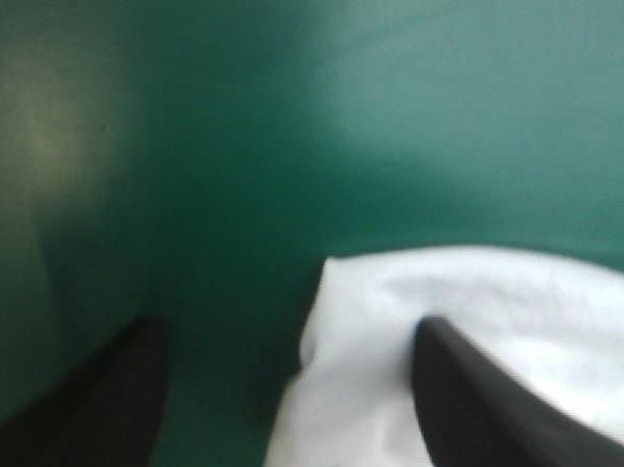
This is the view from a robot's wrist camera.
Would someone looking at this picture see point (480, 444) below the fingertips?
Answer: Yes.
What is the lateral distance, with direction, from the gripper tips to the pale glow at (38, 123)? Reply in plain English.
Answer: For the pale glow at (38, 123): 2.1 in left.
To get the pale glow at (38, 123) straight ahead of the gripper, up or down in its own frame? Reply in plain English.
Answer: Move up.
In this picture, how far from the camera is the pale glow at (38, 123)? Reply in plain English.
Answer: It's roughly 4.2 in from the lens.
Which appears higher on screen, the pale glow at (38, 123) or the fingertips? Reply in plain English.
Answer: The pale glow at (38, 123) is higher in the frame.
